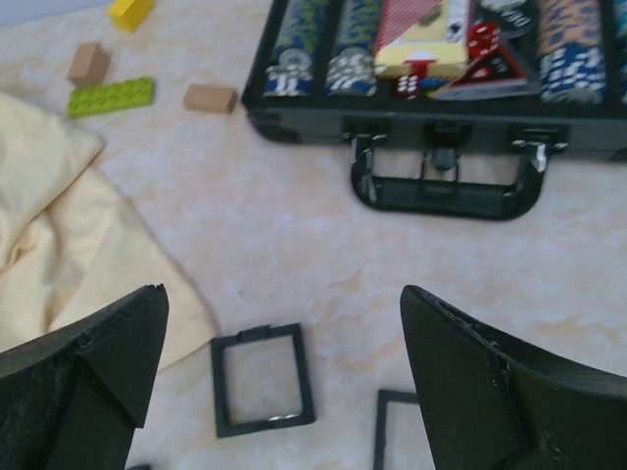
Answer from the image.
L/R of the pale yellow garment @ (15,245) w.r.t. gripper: left
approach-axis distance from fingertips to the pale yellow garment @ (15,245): 6 in
